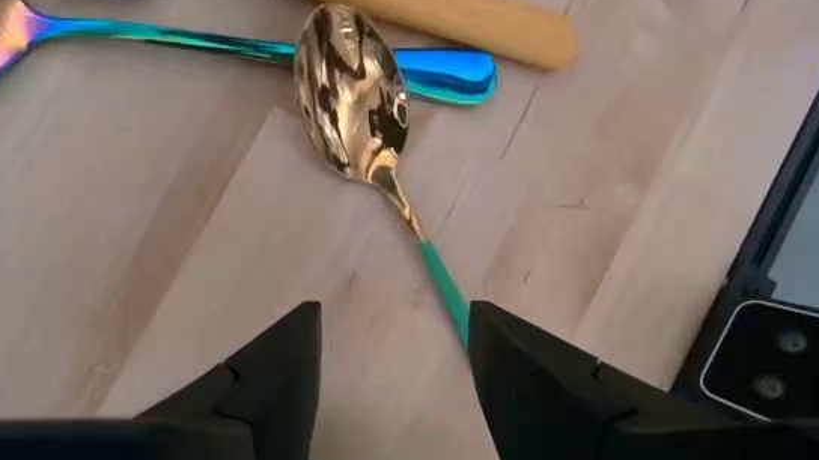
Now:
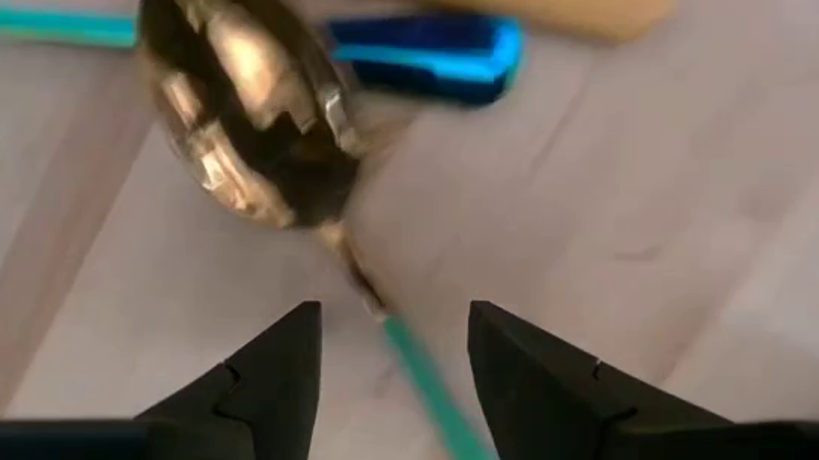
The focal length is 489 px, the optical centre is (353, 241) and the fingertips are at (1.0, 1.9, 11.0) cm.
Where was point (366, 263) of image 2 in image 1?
[409, 206]
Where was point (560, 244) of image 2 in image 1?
[524, 196]
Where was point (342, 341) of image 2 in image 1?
[390, 264]
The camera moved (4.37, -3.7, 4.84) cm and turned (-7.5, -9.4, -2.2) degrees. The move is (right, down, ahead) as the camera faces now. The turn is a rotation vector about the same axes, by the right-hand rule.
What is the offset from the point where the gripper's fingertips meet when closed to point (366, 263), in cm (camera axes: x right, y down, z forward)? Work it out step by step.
In image 1: (409, 206)
Lens distortion: small
Without the rotation = (409, 206) rotated by (7.5, 9.4, 2.2) degrees = (497, 142)
Disparity in x = 497 - 366 = 131 px
Pixels from centre = 497 - 353 = 144 px
Depth = (focal length · move right - pixels from centre · move ahead) / disparity = (489 · 4.37 - 144 · 4.84) / 131 = (2136.93 - 696.96) / 131 = 1439.97 / 131 = 11.0 cm
Right of the camera = (x - centre x) · depth / focal length = (366 - 353) · 11.0 / 489 = 0.3 cm
Down from the camera = (y - centre y) · depth / focal length = (263 - 241) · 11.0 / 489 = 0.5 cm
Offset = (right, down, depth) - fingertips = (0.3, 0.5, 11.0) - (1.0, 1.9, 11.0) = (-0.7, -1.4, 0.0) cm
Between the fingers? maybe
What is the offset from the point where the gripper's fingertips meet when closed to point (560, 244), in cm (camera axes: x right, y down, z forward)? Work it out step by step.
In image 1: (524, 196)
Lens distortion: small
Without the rotation = (524, 196) rotated by (7.5, 9.4, 2.2) degrees = (629, 133)
Disparity in y = 133 - 244 = -111 px
Pixels from centre = 133 - 241 = -108 px
Depth = (focal length · move down - pixels from centre · move ahead) / disparity = (489 · (-3.7) - (-108) · 4.84) / (-111) = (-1809.3 - (-522.72)) / (-111) = -1286.58 / (-111) = 11.6 cm
Right of the camera = (x - centre x) · depth / focal length = (560 - 353) · 11.6 / 489 = 4.9 cm
Down from the camera = (y - centre y) · depth / focal length = (244 - 241) · 11.6 / 489 = 0.1 cm
Offset = (right, down, depth) - fingertips = (4.9, 0.1, 11.6) - (1.0, 1.9, 11.0) = (3.9, -1.8, 0.6) cm
Between the fingers? maybe
